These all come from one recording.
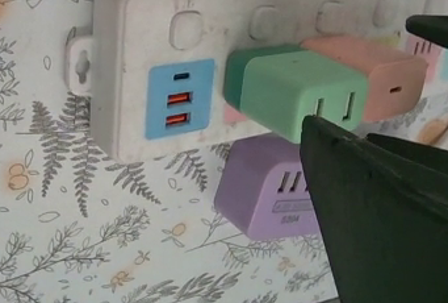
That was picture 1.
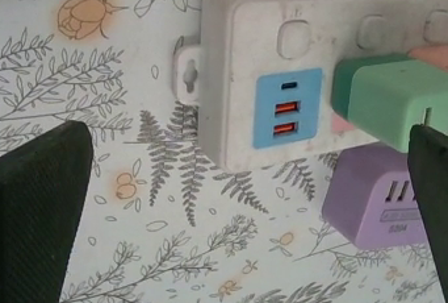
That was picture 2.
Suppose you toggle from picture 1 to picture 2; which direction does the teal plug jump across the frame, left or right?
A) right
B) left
A
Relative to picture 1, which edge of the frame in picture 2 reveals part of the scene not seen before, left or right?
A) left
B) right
A
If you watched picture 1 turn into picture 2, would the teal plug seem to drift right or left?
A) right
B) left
A
